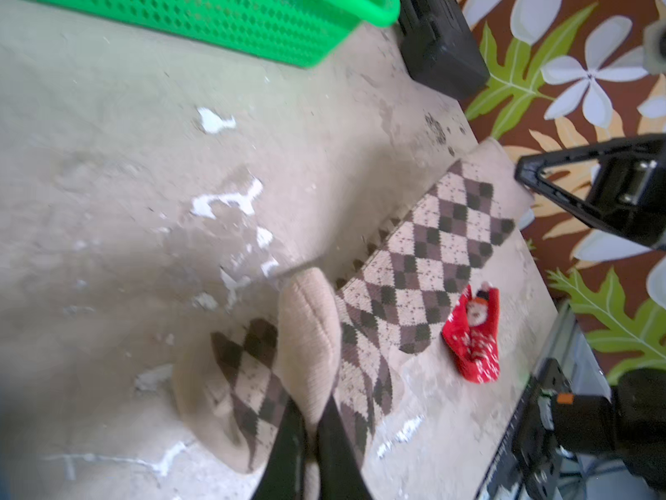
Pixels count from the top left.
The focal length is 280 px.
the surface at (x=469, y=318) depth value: 0.339 m
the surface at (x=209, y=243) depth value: 0.188 m
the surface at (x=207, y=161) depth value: 0.205 m
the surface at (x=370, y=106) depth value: 0.373 m
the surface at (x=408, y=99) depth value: 0.449 m
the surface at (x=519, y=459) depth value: 0.330 m
